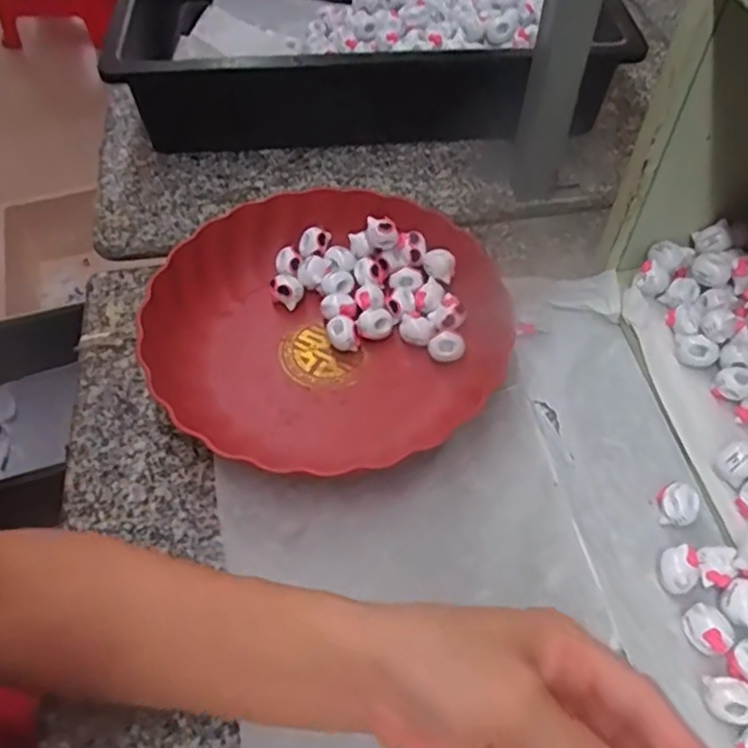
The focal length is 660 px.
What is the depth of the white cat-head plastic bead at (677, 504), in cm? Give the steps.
Edges: (677, 481), (677, 526)
Actual size ≈ 2.7 cm
Apparent size = 526 − 481 = 45 px
Depth = focal length × actual size ÷ apparent size = 660 × 2.7 ÷ 45 = 39.6 cm
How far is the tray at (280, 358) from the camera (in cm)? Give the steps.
Edges: (138, 331), (513, 331)
Actual size ≈ 26.7 cm
Apparent size = 513 − 138 = 375 px
Depth = focal length × actual size ÷ apparent size = 660 × 26.7 ÷ 375 = 47.0 cm
